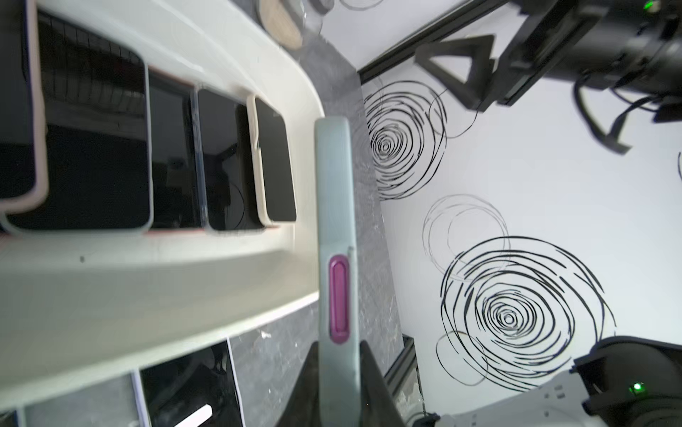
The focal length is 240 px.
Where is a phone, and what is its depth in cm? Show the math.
Position in the image: (275, 198)
Edge pixels: (265, 102), (278, 223)
Size in the image = sqrt((278 - 265)**2 + (223 - 102)**2) = 122 px
True size ~ 14.7 cm
Depth = focal length * true size / size in the image = 240 * 14.7 / 122 = 28.9 cm
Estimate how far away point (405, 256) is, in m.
0.673
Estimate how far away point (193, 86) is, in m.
0.253
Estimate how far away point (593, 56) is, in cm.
16.8
